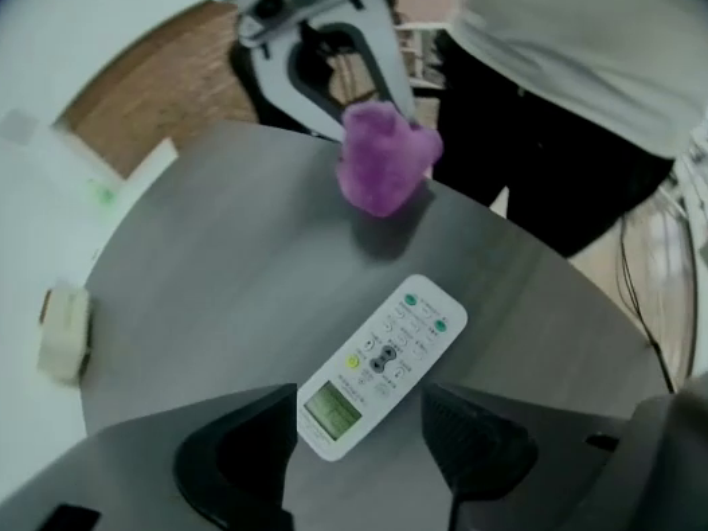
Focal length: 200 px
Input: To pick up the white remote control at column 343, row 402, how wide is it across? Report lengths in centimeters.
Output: 4.8 centimeters
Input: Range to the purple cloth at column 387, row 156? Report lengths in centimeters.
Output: 9.9 centimeters
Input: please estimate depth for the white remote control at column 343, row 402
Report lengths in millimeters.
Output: 116 millimeters
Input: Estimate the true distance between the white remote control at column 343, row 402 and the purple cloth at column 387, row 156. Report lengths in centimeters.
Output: 14.7 centimeters
